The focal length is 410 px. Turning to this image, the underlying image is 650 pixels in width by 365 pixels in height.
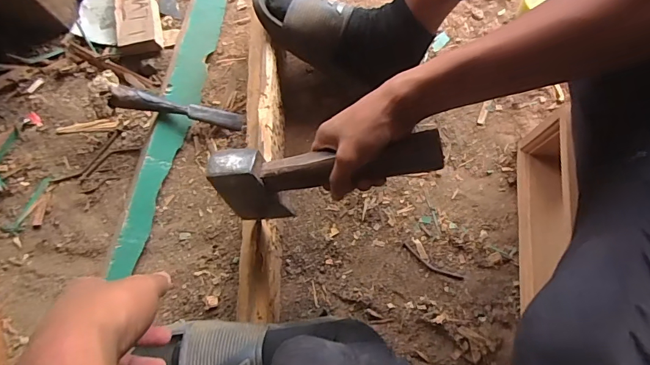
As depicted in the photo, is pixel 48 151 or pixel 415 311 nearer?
pixel 415 311

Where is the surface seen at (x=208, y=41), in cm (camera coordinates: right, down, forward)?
(-18.7, -22.6, 66.3)

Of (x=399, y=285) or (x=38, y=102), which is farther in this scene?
(x=38, y=102)

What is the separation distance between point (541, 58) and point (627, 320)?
0.673 ft

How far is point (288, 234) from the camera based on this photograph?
593 mm

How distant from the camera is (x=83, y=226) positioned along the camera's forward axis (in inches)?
23.81

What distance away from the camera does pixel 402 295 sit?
573 mm

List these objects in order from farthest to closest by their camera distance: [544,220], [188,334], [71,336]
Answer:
[544,220] > [188,334] > [71,336]

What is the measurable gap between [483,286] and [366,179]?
292 millimetres

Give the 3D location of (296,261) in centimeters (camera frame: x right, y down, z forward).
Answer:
(-3.9, 11.1, 58.5)

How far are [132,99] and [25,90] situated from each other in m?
0.199

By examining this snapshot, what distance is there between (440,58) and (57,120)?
1.903ft

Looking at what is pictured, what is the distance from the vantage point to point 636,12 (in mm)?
271

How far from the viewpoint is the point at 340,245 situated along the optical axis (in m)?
0.589

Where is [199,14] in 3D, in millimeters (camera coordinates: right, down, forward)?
(-197, -264, 651)

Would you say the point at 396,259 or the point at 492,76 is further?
the point at 396,259

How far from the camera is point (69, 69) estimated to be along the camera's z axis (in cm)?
65.7

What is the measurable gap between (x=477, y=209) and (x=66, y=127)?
62.4cm

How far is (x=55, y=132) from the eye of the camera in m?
0.631

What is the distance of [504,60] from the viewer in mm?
312

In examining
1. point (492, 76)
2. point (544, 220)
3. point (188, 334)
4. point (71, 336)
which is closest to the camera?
point (71, 336)

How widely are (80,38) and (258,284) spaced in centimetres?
49.3

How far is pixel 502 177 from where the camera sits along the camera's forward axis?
0.604 metres
